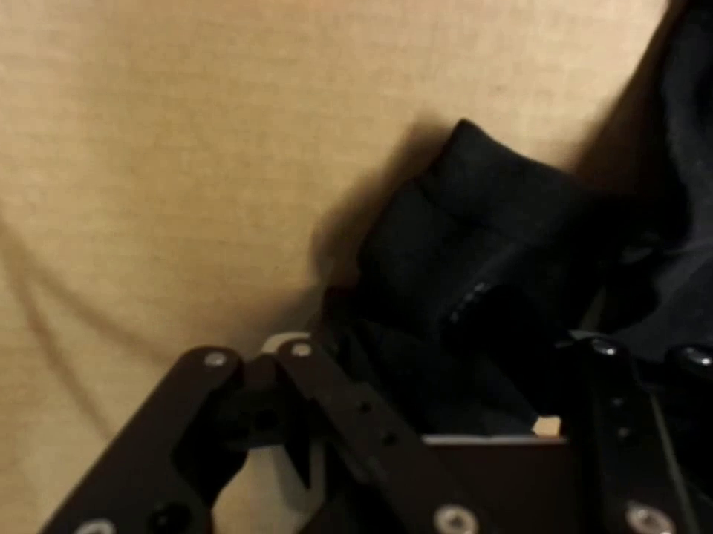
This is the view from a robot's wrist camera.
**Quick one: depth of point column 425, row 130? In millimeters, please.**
152mm

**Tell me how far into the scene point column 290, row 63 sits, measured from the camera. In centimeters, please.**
14.2cm

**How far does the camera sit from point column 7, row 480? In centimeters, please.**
17.3cm

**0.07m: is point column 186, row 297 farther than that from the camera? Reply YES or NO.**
YES

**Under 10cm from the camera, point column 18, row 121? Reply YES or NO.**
NO

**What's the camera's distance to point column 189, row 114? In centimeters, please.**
14.4cm

